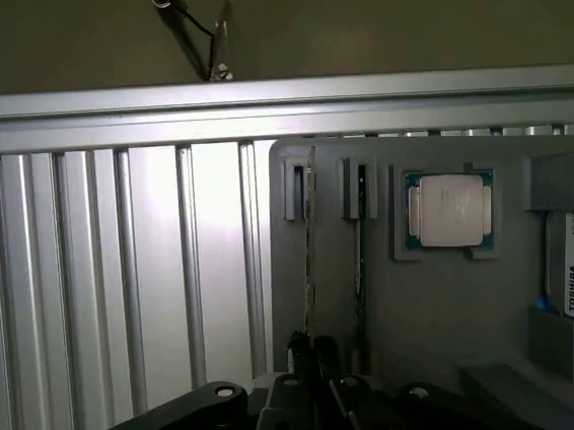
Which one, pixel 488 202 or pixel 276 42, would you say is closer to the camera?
pixel 488 202

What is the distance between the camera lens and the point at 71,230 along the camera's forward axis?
247 millimetres

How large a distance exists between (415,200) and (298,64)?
38.87 inches

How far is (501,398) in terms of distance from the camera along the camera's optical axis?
0.206m

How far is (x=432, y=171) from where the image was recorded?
23.9cm

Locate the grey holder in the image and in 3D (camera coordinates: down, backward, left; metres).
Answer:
(428,317), at (0.063, -0.245, -0.087)

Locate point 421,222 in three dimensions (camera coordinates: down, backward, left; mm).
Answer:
(5, -231, -77)

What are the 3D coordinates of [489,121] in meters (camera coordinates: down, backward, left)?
(-0.059, -0.256, -0.128)

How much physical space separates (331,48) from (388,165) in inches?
39.42

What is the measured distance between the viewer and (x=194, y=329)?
0.828 feet

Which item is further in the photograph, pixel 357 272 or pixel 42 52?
pixel 42 52

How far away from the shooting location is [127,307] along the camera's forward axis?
0.250 m

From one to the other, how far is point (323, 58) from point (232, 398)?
115.2 centimetres

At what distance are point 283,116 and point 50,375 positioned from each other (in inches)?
8.76

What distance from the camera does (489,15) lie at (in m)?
1.168

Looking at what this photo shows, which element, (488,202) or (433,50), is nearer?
(488,202)

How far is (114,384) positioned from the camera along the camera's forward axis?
0.248 m

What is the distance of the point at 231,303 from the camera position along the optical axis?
0.253m

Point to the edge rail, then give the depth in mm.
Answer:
(257,98), 250 mm

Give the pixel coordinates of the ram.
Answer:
(308,245)

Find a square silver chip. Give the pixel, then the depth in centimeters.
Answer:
(448, 210), 23.2 centimeters
